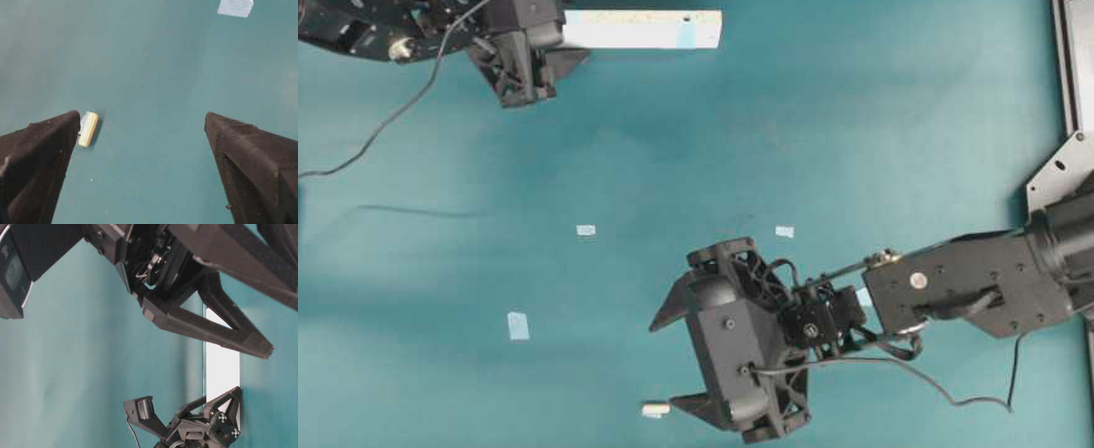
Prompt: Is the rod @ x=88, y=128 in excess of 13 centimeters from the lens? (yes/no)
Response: Yes

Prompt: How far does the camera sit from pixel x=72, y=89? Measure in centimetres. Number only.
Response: 28.4

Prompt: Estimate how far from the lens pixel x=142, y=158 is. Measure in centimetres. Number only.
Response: 27.5

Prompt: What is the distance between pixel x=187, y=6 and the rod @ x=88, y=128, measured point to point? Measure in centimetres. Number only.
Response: 12.8

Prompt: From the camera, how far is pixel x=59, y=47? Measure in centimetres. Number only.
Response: 29.2

